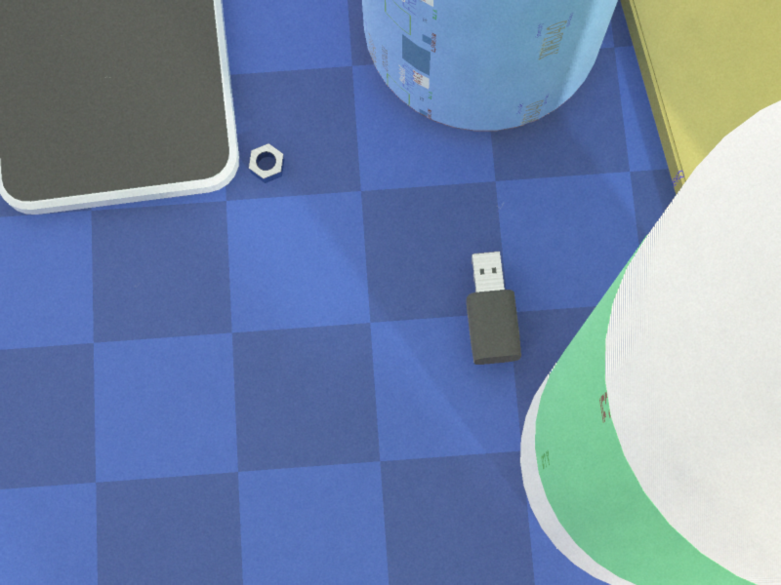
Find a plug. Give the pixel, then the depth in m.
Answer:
[492, 313], 0.348 m

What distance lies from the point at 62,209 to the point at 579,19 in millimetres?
163

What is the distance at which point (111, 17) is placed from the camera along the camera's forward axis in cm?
37.4

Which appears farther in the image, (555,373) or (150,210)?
(150,210)

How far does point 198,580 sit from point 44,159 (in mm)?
133

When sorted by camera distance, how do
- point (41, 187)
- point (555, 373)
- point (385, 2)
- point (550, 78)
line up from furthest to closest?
point (41, 187), point (550, 78), point (385, 2), point (555, 373)

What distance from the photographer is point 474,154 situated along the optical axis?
37.2cm

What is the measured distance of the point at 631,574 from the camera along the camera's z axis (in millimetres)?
283

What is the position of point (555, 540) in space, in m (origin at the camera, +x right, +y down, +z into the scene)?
(0.046, 0.069, 0.336)

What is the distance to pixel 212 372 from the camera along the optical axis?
0.357m

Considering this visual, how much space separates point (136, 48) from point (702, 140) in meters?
0.174

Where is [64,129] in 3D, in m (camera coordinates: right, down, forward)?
(-0.098, -0.049, 0.366)

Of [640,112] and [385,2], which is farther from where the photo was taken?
[640,112]

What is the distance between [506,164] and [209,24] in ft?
0.331

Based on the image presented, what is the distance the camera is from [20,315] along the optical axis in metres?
0.361

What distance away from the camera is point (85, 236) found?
1.203 ft

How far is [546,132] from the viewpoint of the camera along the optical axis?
0.373m

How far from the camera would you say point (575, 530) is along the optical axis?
29.2 cm
